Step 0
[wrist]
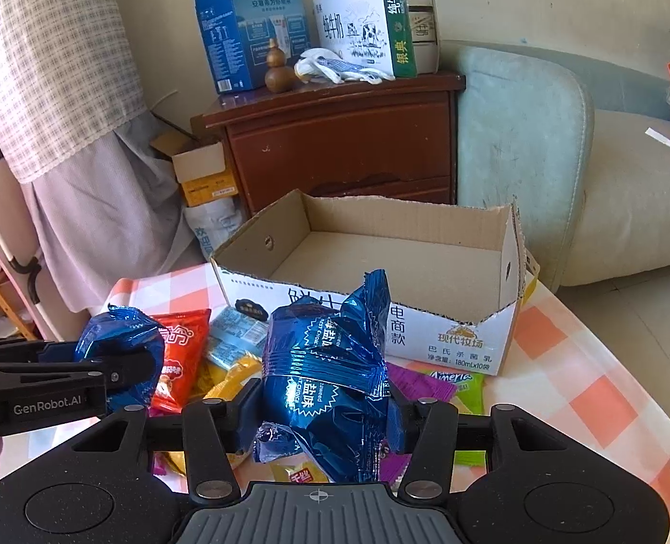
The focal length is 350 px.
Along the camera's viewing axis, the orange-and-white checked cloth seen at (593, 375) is 261 mm out.
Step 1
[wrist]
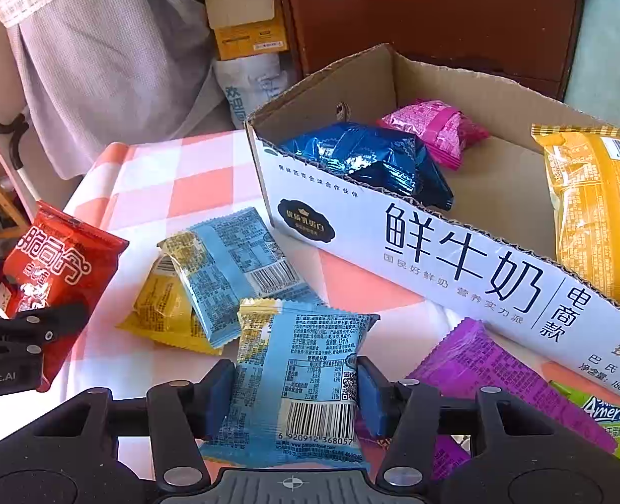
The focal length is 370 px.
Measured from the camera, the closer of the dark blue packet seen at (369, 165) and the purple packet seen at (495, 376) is the purple packet.
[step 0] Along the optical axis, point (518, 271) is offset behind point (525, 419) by 188 mm.
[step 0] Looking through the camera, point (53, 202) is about 574 mm away.
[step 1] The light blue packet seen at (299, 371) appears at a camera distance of 129 mm.
